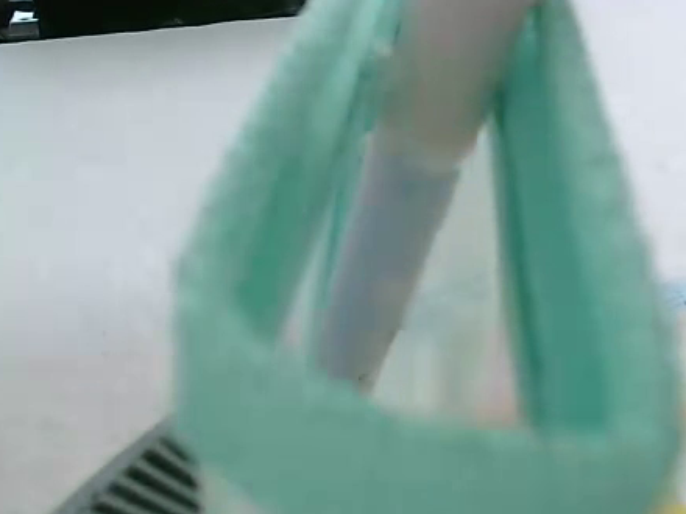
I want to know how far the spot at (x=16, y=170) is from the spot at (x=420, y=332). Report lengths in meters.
0.237 m or so.
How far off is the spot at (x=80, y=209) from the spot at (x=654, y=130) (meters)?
Close to 0.325 m.
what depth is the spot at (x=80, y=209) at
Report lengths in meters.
The depth is 0.351 m.
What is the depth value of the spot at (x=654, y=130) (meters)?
Depth: 0.416 m.
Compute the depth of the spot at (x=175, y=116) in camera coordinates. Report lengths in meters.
Around 0.408 m.
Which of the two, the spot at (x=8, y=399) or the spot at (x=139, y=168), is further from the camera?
The spot at (x=139, y=168) lies farther out.
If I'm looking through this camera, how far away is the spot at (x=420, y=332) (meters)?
Around 0.277 m.
